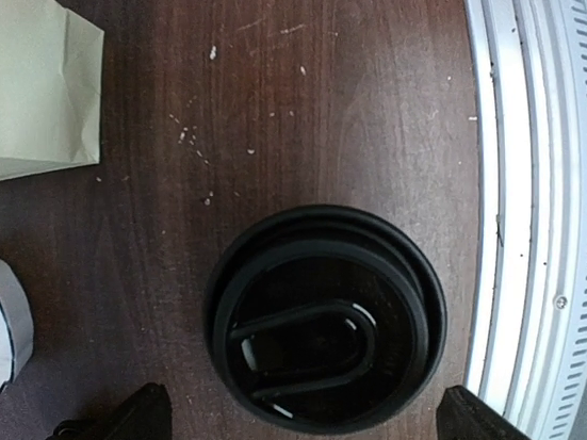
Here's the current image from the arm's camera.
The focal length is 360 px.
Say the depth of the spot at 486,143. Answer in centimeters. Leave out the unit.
21.8
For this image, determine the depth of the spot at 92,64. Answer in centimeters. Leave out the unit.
22.0
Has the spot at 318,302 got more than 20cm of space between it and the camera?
No
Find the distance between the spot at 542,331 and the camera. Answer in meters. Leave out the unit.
0.224
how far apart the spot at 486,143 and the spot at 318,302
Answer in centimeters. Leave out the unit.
18.3
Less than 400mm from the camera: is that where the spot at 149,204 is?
Yes
